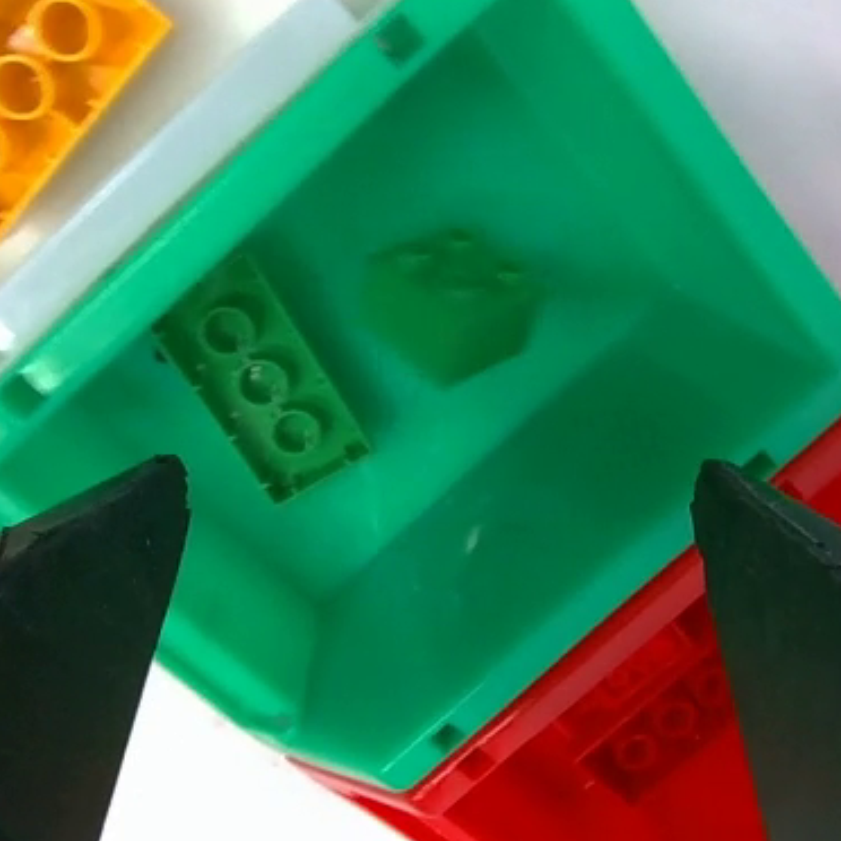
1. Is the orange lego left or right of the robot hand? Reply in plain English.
Hmm, left.
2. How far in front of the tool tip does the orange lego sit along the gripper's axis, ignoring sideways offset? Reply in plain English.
Close to 94 mm.
